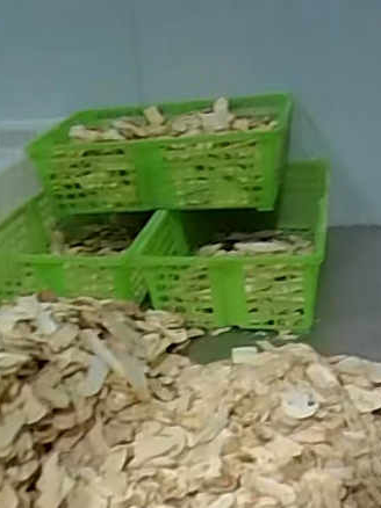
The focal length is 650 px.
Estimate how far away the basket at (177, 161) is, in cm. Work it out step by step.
Opposite edges: (28, 154), (288, 149)
Actual span ≈ 37.6 cm
Apparent span = sqrt((288 - 28)^2 + (154 - 149)^2) = 260 px
Depth = focal length * actual span / apparent span = 650 * 37.6 / 260 = 94.0 cm
